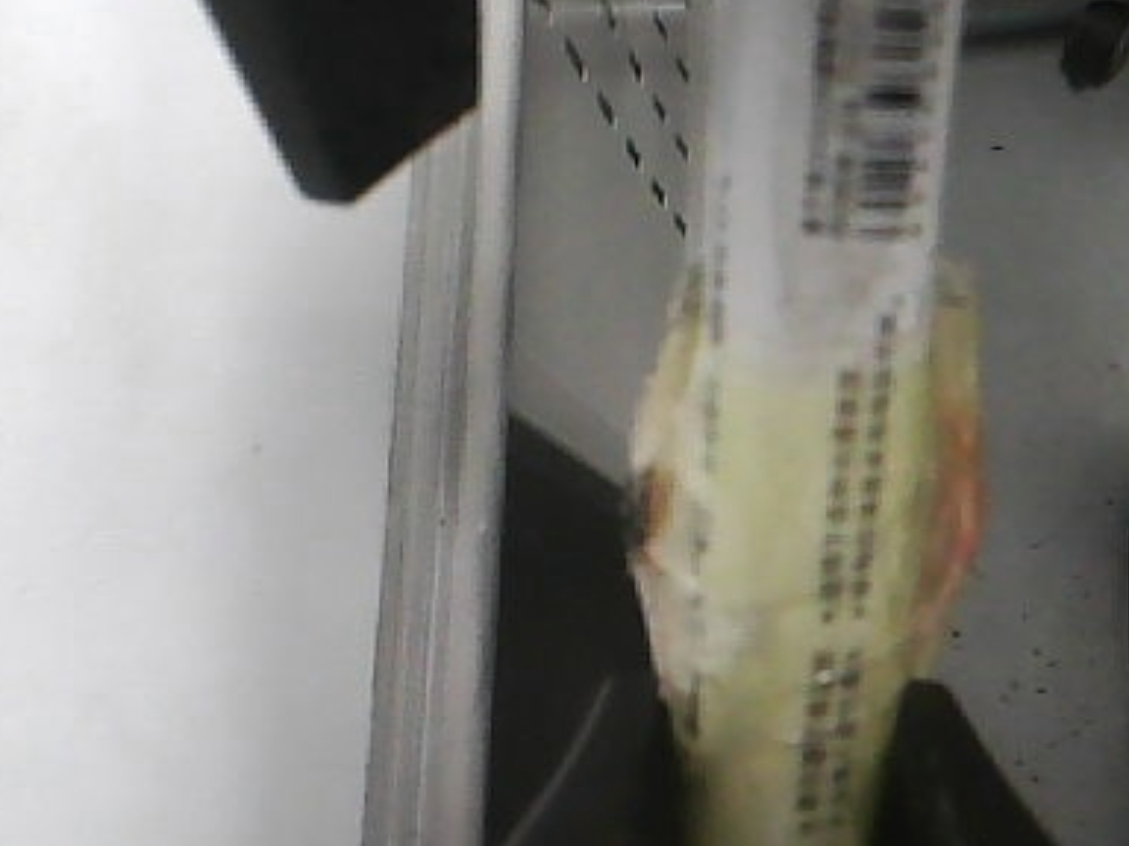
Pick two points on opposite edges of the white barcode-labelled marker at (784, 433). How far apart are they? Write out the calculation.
True size ≈ 2.6 cm
Opposite edges: (635, 430), (976, 437)
Size in the image = √((976 − 635)² + (437 − 430)²) = 341 px
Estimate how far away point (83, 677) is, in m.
0.21
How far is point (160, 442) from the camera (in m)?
0.22
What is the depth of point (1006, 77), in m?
1.15
